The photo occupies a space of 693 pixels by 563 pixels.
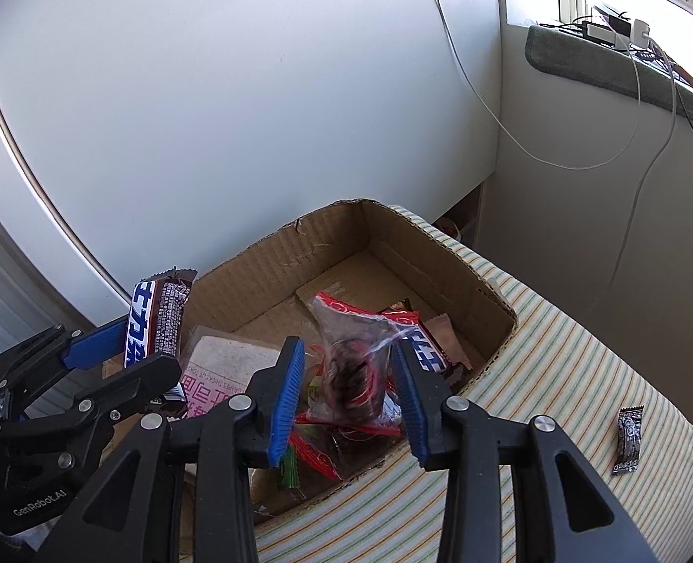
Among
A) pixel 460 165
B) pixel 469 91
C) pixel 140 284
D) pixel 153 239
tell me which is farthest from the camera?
pixel 460 165

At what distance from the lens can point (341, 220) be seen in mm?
251

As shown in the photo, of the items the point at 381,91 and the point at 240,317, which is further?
the point at 381,91

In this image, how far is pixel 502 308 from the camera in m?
0.155

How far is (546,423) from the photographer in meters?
0.063

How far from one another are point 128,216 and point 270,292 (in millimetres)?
136

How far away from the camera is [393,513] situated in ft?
0.475

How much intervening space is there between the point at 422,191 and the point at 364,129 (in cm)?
16.1

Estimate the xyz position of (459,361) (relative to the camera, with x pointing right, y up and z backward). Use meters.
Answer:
(0.079, -0.057, -0.195)

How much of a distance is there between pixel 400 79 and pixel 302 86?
4.97 inches

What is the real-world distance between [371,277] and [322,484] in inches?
6.73

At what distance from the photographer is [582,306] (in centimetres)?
49.8

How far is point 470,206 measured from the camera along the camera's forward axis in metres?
0.632

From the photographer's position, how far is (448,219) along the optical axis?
633mm

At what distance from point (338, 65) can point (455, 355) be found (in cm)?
26.4

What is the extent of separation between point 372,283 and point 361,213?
0.060 m

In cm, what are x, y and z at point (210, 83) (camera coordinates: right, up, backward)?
(-10.0, 14.4, -16.7)

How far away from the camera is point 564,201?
1.407ft

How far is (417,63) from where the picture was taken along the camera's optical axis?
10.70 inches

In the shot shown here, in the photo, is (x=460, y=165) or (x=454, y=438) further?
(x=460, y=165)

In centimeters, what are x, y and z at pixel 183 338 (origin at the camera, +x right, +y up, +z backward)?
(-13.7, -4.9, -22.3)

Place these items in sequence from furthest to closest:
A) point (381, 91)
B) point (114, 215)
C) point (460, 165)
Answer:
point (460, 165) > point (381, 91) > point (114, 215)
